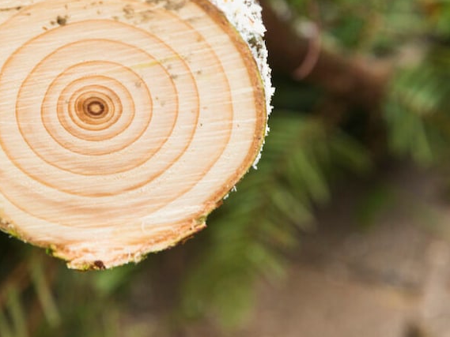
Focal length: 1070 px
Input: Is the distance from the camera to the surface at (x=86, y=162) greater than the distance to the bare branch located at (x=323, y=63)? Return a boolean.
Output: false
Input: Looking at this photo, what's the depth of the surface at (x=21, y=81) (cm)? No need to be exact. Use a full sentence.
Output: From the viewpoint of this photo, the surface at (x=21, y=81) is 25 centimeters away.
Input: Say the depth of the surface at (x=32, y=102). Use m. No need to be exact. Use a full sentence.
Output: Seen from the camera, the surface at (x=32, y=102) lies at a depth of 0.25 meters.
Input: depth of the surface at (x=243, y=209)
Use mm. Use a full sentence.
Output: The estimated depth of the surface at (x=243, y=209) from the camera is 464 millimeters.
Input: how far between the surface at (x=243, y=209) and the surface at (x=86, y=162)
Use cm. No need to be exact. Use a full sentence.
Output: The direct distance between the surface at (x=243, y=209) and the surface at (x=86, y=162) works out to 22 centimeters.
